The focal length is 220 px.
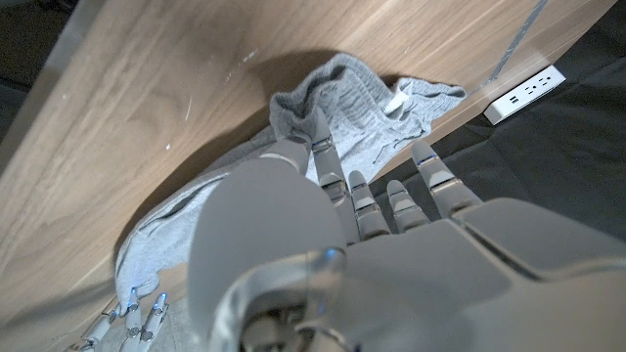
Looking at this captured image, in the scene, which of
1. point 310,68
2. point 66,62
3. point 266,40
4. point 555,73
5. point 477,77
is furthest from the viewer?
point 555,73

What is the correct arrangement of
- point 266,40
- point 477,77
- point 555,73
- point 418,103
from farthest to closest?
point 555,73
point 477,77
point 418,103
point 266,40

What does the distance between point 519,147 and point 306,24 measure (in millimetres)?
739

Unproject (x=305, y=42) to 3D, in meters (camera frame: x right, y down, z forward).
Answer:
(-0.006, -0.091, 0.149)

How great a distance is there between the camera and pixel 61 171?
0.476 feet

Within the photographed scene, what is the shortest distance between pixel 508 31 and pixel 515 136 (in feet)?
1.510

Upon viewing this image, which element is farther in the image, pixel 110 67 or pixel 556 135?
pixel 556 135

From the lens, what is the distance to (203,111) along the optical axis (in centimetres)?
15.8

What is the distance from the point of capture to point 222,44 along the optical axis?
125 mm

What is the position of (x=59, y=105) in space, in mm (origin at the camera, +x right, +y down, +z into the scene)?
(-132, -39, 112)

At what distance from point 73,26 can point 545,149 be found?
0.869 meters

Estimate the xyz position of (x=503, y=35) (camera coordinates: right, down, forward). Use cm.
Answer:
(24.7, -18.1, 28.3)

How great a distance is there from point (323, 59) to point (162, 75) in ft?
0.359

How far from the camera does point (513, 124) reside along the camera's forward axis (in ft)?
2.016

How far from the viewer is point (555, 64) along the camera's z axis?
54.6 centimetres

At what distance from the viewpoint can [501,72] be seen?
1.352 feet

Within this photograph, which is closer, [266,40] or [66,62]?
[66,62]

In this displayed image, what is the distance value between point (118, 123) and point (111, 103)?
16 mm

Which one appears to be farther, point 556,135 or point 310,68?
point 556,135

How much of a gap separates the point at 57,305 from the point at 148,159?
0.367 meters

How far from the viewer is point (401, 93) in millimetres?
244

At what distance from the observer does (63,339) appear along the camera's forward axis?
555 millimetres

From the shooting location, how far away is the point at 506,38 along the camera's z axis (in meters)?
0.294
